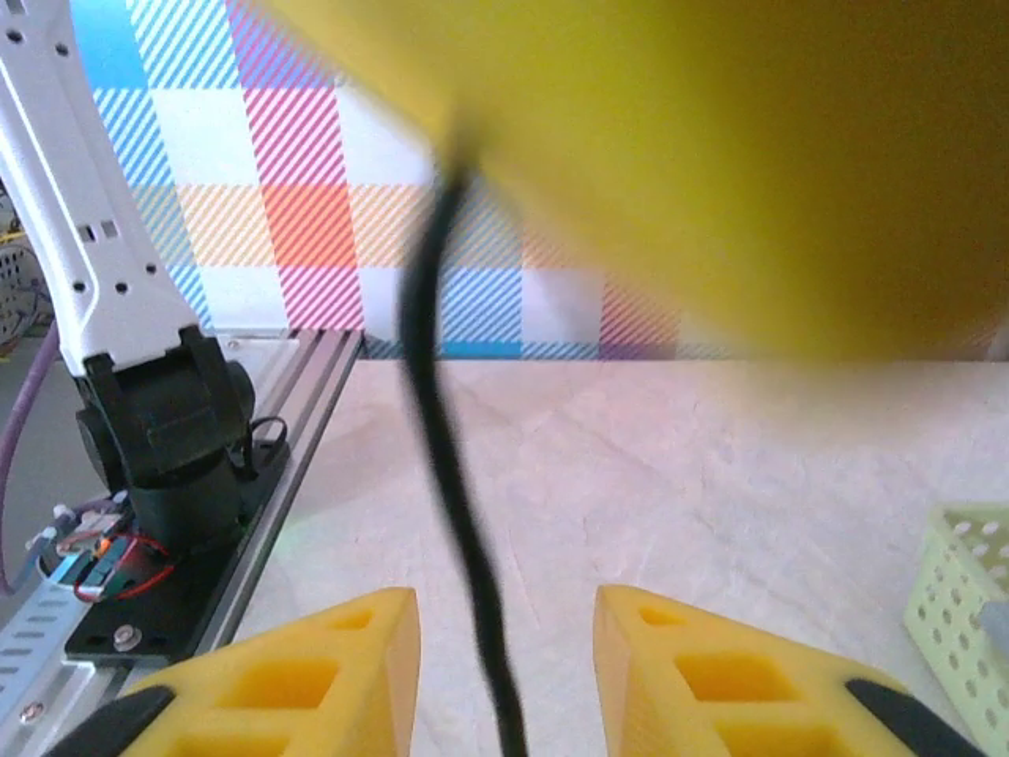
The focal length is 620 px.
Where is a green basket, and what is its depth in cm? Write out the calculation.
Pixel: (957, 603)
Opposite edges: (956, 510), (956, 708)
Span in pixels = 708 - 510 = 198 px
Physical span ≈ 9.9 cm
Depth = focal length × physical span / span in pixels = 620 × 9.9 / 198 = 31.0 cm
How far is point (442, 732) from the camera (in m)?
0.31
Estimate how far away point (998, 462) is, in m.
0.49
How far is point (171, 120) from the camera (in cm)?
57.6
